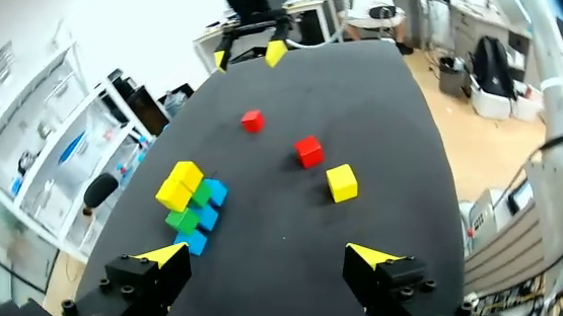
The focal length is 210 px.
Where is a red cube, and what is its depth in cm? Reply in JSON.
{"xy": [309, 152], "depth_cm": 29.1}
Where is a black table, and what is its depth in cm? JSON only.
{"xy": [376, 103], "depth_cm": 34.7}
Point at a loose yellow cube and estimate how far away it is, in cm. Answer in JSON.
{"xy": [343, 181], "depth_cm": 23.9}
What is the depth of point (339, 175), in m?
0.247
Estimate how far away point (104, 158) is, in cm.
124.2
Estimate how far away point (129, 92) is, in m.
1.658
